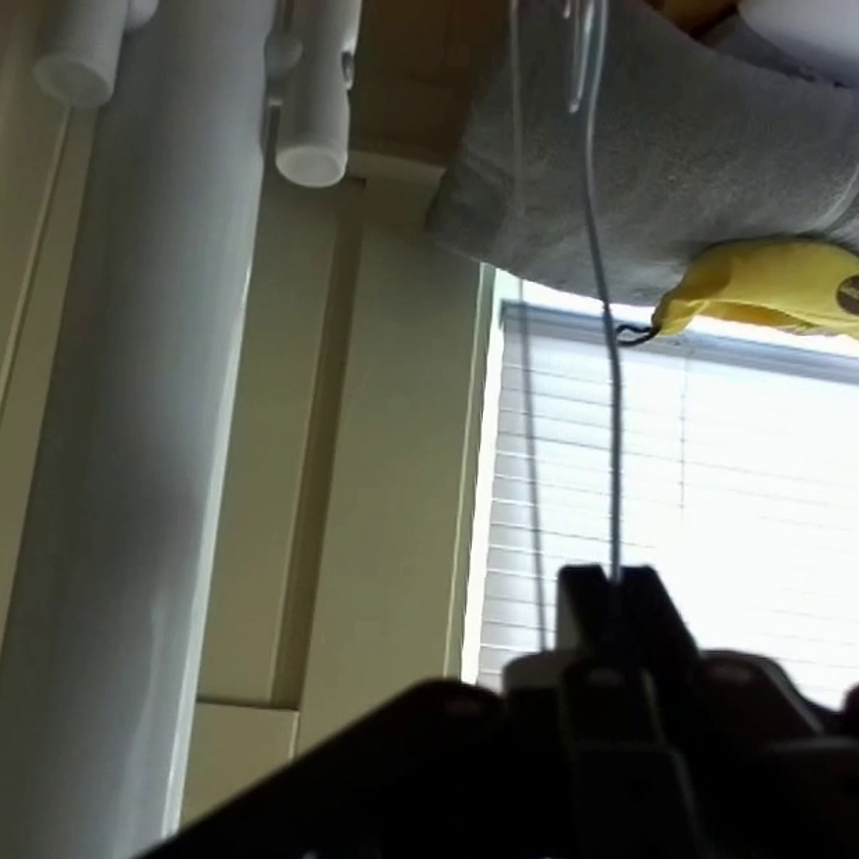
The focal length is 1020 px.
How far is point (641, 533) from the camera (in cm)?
87.8
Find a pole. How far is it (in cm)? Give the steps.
Position in the image: (95, 691)
Edge pixels: (32, 485), (216, 517)
Span in the image = √((216 - 32)² + (517 - 485)²) = 187 px
Physical span ≈ 3.6 cm
Depth = focal length × physical span / span in the image = 1020 × 3.6 / 187 = 19.6 cm
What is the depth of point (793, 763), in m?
0.101
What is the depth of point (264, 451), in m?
0.829
